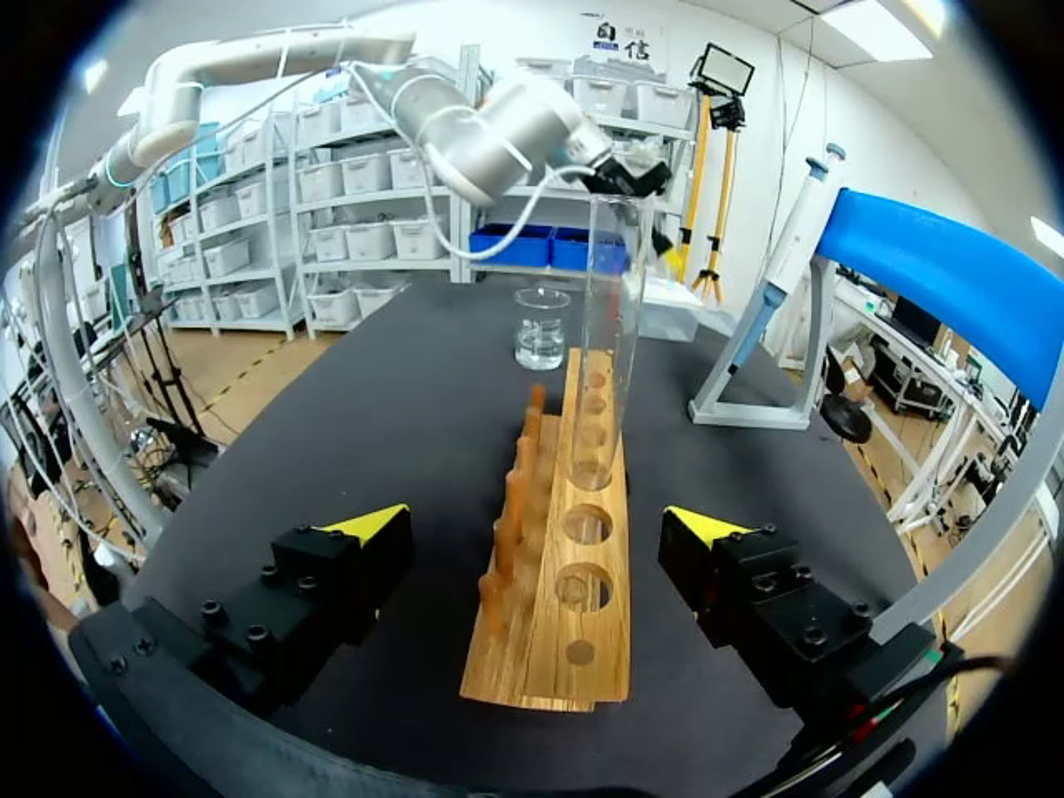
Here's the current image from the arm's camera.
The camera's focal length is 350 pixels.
What's the grasp width for the test tube at column 619, row 253 in centimetres?
roughly 1.9 cm

